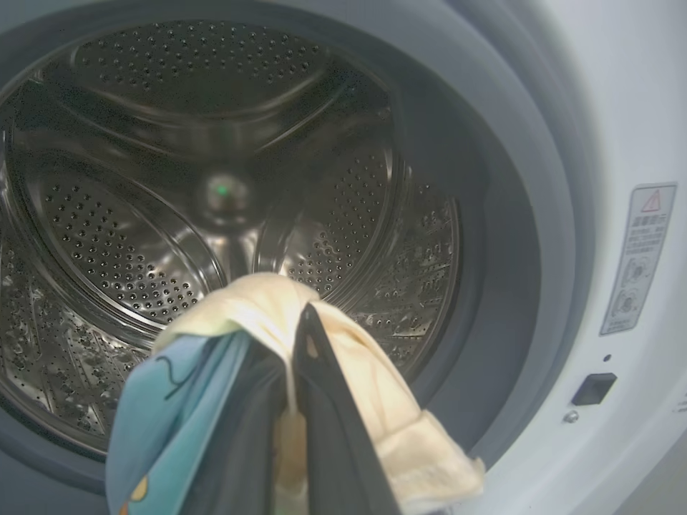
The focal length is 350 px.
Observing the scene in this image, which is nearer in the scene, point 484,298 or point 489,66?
point 489,66

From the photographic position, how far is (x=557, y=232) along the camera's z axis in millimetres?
136

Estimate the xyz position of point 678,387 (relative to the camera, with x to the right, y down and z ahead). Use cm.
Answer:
(17.2, 6.7, 19.8)

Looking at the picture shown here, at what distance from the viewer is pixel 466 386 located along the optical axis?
0.206m

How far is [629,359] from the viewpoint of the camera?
0.190 meters

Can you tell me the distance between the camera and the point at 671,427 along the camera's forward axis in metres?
0.209

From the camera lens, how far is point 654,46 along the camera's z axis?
0.364 feet

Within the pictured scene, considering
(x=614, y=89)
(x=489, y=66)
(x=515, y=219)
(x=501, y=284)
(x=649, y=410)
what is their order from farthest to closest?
1. (x=649, y=410)
2. (x=501, y=284)
3. (x=515, y=219)
4. (x=614, y=89)
5. (x=489, y=66)

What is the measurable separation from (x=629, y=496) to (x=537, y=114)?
0.273 metres

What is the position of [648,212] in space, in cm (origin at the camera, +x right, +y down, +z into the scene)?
(11.5, -1.7, 14.6)

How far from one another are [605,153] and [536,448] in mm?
159

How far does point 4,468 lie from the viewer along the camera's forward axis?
0.162 m

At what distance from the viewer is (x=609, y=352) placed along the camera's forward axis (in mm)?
183

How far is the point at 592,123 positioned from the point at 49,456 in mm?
313

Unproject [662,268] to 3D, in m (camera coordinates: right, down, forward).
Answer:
(0.135, 0.005, 0.165)

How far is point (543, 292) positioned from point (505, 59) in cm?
9.7

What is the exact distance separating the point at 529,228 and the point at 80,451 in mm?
288

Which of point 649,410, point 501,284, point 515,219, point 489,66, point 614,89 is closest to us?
point 489,66

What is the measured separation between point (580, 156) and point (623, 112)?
20 millimetres

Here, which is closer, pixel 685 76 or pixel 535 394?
pixel 685 76

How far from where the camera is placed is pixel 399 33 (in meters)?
0.086

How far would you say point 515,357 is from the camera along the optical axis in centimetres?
17.9

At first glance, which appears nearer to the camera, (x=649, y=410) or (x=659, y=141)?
(x=659, y=141)
